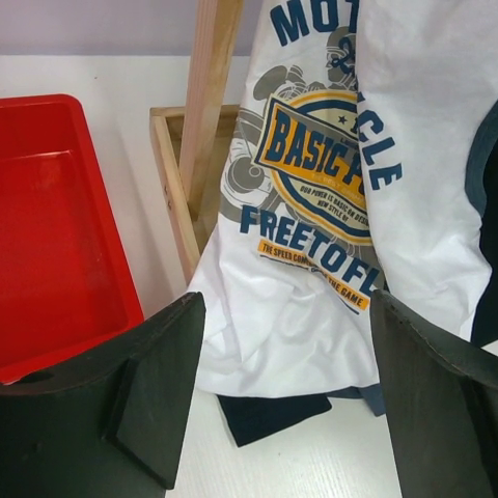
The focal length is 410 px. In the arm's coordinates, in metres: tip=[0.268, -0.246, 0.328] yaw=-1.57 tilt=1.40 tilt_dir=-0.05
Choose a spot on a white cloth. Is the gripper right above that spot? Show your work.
White cloth: at (288, 272)
Going straight down, the gripper lands at: (198, 414)
Offset right in the picture ≈ 0.061 m
Offset up in the picture ≈ 0.115 m
Picture right, in the arm's axes = (cos(yaw), sin(yaw)) = (cos(-1.57), sin(-1.57)) = (0.001, -1.000)
Picture up, in the arm's axes = (-sin(yaw), cos(yaw)) = (1.000, 0.001)
Move = offset right × picture right + offset up × picture up = 0.061 × (0.001, -1.000) + 0.115 × (1.000, 0.001) = (0.115, -0.061) m
New position = tip + move = (0.268, -0.246) + (0.115, -0.061) = (0.383, -0.307) m
Distance to move = √(0.115² + (-0.061)²) = 0.130 m
Lined up (within 0.02 m)? 0.130 ≥ 0.02, so no
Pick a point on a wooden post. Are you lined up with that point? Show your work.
Wooden post: at (219, 16)
Going straight down, the gripper lands at: (198, 414)
Offset right in the picture ≈ -0.039 m (as if seen from straight overhead; perspective puts the point's pixel right of the landing spot)
Offset up in the picture ≈ 0.205 m
Picture right, in the arm's axes = (cos(yaw), sin(yaw)) = (cos(-1.57), sin(-1.57)) = (0.001, -1.000)
Picture up, in the arm's axes = (-sin(yaw), cos(yaw)) = (1.000, 0.001)
Move = offset right × picture right + offset up × picture up = -0.039 × (0.001, -1.000) + 0.205 × (1.000, 0.001) = (0.205, 0.039) m
New position = tip + move = (0.268, -0.246) + (0.205, 0.039) = (0.473, -0.207) m
Distance to move = √(0.205² + 0.039²) = 0.209 m
Lined up (within 0.02 m)? 0.209 ≥ 0.02, so no
